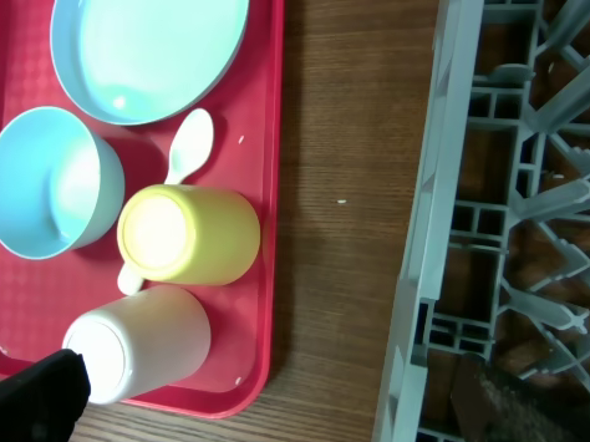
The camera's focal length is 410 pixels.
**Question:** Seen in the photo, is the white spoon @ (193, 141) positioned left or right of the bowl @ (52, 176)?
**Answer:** right

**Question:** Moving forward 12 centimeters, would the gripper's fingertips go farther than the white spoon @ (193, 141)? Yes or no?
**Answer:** no

